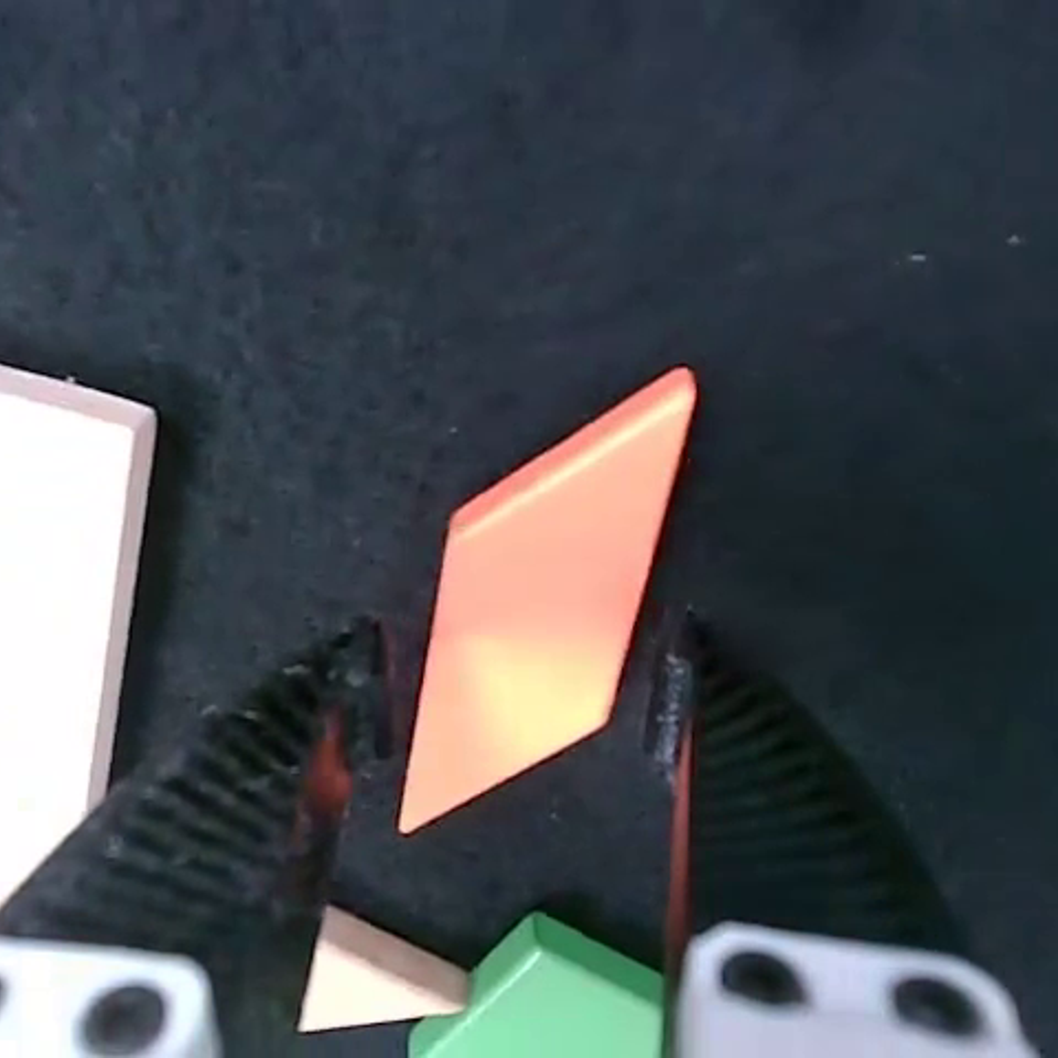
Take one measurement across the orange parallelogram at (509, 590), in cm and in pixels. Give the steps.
Real size ~ 2.8 cm
Edge pixels: (439, 570), (636, 627)
Size in pixels = sqrt((636 - 439)**2 + (627 - 570)**2) = 205 px
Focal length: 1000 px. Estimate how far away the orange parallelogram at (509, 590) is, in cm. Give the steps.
Distance from the camera = focal length * real size / size in pixels = 1000 * 2.8 / 205 = 13.7 cm
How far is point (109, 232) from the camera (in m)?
0.12
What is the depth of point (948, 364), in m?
0.13
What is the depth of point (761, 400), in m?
0.13
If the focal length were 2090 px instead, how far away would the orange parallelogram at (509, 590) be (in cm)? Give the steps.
Distance from the camera = focal length * real size / size in pixels = 2090 * 2.8 / 205 = 28.5 cm
